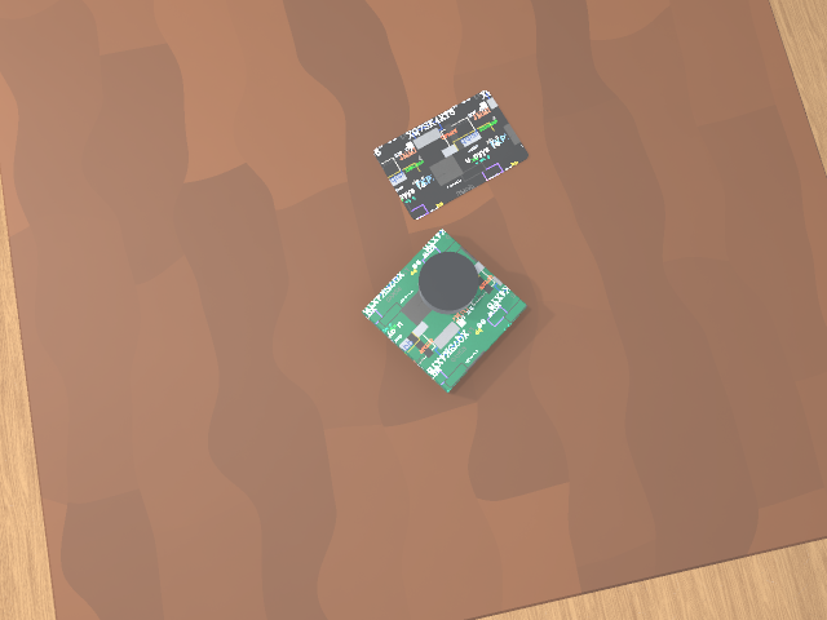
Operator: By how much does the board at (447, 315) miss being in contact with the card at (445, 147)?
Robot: 1.5 cm.
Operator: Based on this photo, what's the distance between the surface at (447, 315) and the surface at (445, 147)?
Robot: 11.1 cm.
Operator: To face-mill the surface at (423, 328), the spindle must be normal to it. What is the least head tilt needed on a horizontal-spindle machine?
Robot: 90°.
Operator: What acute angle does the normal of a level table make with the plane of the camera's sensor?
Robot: 81°.
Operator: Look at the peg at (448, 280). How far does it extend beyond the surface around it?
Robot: 1.4 cm.
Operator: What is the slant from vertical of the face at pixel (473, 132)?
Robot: 90°.
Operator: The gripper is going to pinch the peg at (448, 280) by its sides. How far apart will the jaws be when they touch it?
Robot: 3.5 cm.
